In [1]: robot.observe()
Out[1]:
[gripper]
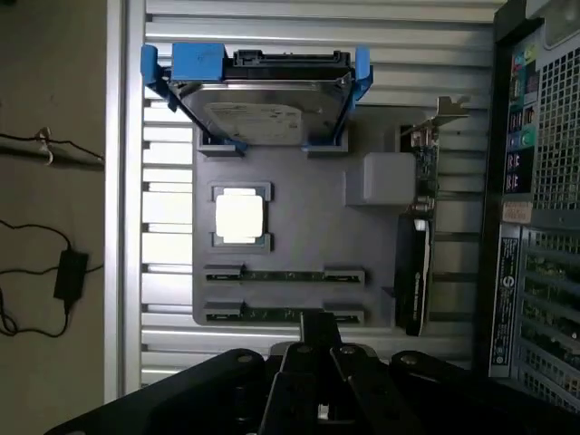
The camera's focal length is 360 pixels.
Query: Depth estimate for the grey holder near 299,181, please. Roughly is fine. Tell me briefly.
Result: The depth is 13 inches.
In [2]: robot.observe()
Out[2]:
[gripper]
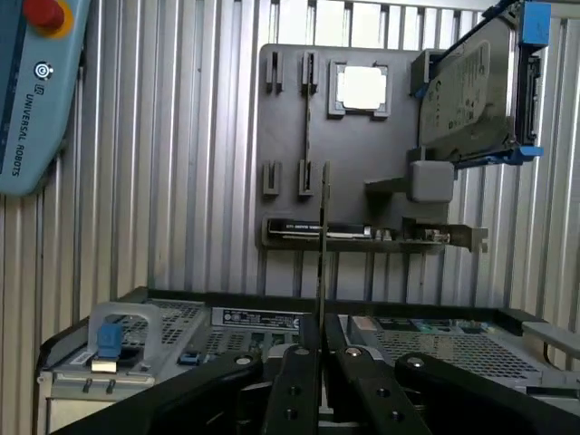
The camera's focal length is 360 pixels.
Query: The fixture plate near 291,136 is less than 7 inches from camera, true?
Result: no
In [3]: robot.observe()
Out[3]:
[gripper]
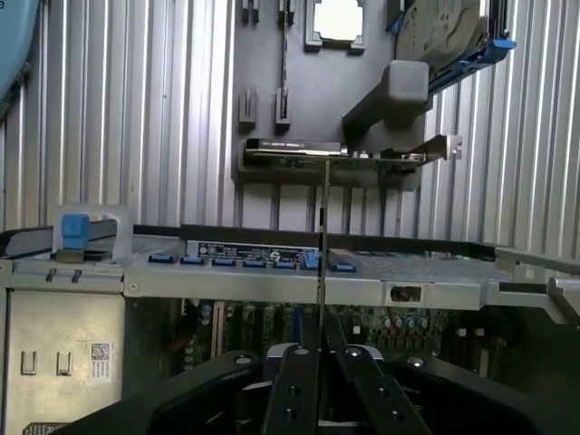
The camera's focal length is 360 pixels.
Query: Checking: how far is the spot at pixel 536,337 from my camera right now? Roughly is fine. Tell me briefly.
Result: Depth: 13 inches.
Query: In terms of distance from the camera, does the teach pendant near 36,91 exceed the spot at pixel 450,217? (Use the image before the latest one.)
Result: no
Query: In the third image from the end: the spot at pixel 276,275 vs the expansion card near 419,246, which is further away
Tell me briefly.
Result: The spot at pixel 276,275 lies farther out.
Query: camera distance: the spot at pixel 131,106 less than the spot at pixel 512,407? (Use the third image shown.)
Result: no
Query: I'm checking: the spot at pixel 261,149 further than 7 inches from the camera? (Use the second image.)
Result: yes
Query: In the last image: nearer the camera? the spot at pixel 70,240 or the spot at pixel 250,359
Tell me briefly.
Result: The spot at pixel 250,359, by the look of it.
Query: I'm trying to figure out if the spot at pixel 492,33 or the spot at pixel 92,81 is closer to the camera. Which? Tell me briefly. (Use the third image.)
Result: That would be the spot at pixel 492,33.
